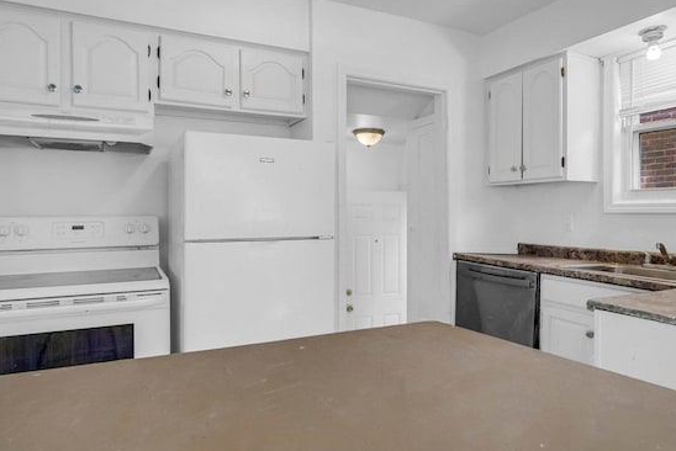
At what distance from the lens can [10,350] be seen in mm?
1889

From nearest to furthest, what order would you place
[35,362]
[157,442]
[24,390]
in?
1. [157,442]
2. [24,390]
3. [35,362]

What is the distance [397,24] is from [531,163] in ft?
4.48

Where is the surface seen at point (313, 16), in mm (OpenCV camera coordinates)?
(-156, -1365, 2897)

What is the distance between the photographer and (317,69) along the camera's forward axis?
2906mm

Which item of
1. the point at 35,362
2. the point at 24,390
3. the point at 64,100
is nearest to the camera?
the point at 24,390

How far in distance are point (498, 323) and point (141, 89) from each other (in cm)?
258

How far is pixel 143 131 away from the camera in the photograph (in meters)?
2.35

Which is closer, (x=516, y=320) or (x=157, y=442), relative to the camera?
(x=157, y=442)

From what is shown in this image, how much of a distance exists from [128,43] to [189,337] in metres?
1.63

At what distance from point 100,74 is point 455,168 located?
244 centimetres

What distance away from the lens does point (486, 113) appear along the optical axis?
3516 millimetres

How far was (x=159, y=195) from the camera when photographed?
9.43 feet

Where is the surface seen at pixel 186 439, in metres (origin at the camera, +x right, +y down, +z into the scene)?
(-0.15, 0.22, 0.46)

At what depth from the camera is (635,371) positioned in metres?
1.47

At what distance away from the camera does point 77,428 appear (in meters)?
0.48

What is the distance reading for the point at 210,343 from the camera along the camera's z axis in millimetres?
2249

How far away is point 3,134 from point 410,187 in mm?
2821

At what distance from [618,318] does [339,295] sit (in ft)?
5.40

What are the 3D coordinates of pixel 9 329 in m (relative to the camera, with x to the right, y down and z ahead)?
(-1.38, 0.44, 1.89)

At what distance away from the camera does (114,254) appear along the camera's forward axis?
8.85 ft

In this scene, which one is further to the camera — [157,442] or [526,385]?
[526,385]

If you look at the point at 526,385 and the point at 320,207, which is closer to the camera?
the point at 526,385
